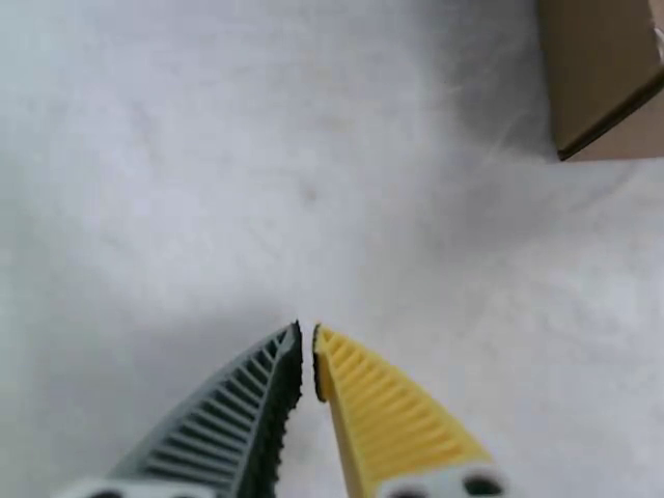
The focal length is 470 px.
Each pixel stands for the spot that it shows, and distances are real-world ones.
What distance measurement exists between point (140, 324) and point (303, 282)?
5.5 cm

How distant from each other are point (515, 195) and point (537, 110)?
31 millimetres

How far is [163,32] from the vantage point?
169mm

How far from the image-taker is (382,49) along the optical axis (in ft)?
0.540

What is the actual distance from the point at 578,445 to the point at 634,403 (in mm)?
22

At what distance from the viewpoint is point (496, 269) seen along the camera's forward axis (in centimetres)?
15.2

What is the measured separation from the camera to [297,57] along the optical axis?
166 mm

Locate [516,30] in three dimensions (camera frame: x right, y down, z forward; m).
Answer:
(0.063, -0.077, 0.164)

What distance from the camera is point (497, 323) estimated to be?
149mm

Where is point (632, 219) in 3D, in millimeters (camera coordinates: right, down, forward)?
(97, -10, 153)

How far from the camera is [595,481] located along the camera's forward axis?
140mm

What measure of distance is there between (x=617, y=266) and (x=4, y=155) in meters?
0.210

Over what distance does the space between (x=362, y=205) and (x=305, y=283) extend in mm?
32

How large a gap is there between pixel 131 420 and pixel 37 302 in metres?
0.050

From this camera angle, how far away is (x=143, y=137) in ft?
0.535

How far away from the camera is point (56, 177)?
0.530ft

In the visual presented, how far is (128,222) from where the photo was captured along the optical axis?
158 mm

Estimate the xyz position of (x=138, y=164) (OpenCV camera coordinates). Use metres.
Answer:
(-0.068, -0.030, 0.161)
